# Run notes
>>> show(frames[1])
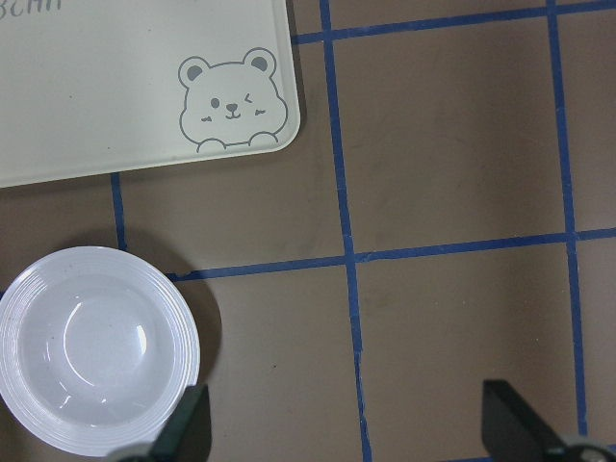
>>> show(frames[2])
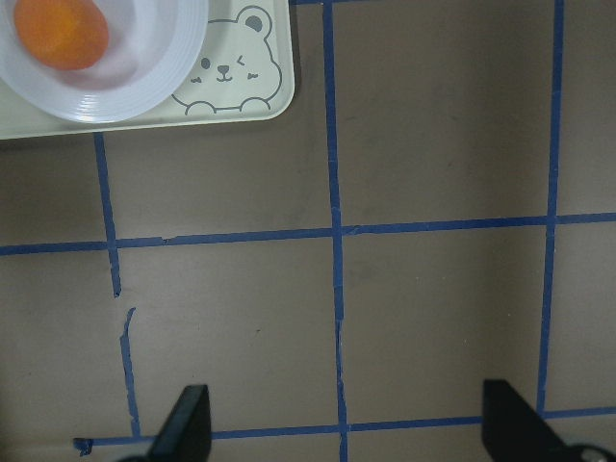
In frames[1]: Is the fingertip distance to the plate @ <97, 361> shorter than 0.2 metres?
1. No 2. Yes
1

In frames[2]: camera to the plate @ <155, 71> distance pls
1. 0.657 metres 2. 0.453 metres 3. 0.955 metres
2

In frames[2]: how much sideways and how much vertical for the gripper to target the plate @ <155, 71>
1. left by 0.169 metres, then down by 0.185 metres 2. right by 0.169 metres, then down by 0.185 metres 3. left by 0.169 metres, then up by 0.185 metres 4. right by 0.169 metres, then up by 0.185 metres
3

